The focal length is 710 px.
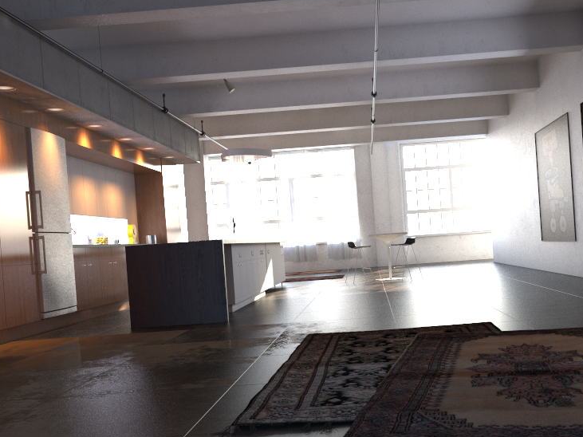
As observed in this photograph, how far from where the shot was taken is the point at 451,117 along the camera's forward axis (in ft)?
52.7

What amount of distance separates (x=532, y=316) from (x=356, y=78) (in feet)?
25.9

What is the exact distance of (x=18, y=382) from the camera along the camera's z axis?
5.12 metres

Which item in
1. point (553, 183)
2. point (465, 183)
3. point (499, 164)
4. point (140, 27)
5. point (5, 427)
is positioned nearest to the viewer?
point (5, 427)

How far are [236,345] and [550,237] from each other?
855 cm

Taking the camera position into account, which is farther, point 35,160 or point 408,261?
point 408,261

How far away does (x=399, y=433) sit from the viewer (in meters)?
2.85

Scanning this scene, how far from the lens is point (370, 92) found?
1339 centimetres

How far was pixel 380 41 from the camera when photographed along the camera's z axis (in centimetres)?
1048

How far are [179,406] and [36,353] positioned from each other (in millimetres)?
3319

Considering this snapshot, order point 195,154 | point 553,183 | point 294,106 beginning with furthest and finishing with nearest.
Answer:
point 195,154, point 294,106, point 553,183

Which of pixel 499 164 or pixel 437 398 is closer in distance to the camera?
pixel 437 398

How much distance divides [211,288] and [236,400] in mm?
4448

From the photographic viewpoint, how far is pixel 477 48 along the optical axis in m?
10.3

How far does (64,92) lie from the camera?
8.60 metres

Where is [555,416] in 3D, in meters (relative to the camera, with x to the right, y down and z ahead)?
(1.11, 0.84, 2.87)

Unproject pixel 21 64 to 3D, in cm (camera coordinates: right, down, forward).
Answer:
(-276, -157, 760)

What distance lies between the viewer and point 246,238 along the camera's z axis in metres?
22.0

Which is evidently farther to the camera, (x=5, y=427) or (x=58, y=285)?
(x=58, y=285)

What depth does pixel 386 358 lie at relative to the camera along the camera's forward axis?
476cm

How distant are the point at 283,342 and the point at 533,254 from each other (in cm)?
960

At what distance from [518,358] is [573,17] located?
753 cm

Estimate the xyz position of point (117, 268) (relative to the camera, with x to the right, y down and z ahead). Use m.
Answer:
(-2.69, 0.78, 11.22)
